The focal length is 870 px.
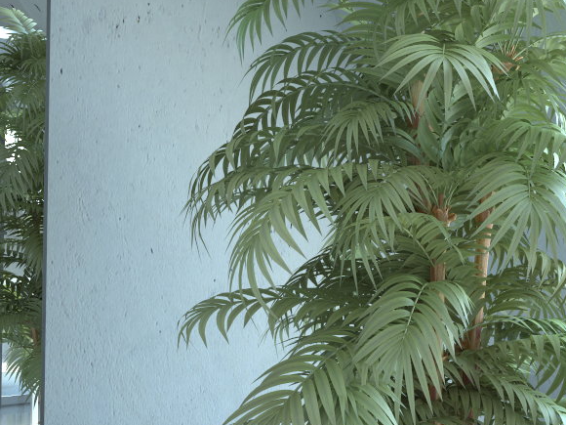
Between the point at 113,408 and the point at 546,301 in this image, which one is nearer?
the point at 546,301

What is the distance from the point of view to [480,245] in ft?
4.89

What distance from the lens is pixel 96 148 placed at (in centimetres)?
230

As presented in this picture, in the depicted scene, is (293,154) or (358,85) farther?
(358,85)

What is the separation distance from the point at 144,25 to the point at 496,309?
1.29 metres

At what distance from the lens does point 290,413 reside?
3.86 ft

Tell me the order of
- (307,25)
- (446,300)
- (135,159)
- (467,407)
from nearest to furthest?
1. (467,407)
2. (446,300)
3. (135,159)
4. (307,25)

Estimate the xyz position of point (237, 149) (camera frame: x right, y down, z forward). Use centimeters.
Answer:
(-8, -11, 147)

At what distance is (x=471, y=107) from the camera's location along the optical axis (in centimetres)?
139

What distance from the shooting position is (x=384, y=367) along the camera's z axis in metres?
1.24

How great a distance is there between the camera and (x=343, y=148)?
1.52 m

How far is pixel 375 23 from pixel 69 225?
3.70ft

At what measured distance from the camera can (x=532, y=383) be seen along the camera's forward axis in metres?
3.17

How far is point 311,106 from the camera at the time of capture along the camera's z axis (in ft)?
5.54

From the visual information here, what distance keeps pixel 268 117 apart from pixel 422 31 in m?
1.15

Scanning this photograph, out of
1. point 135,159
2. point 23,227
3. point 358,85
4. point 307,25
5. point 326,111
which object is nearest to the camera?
point 358,85

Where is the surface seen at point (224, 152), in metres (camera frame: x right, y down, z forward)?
(-0.10, -0.10, 1.46)

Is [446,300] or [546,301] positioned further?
[546,301]

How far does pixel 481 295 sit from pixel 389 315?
0.92ft

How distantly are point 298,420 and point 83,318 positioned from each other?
4.08ft

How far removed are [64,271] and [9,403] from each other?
36cm

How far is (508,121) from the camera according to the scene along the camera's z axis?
127 cm

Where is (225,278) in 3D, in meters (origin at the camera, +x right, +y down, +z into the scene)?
(-0.16, 0.19, 2.51)
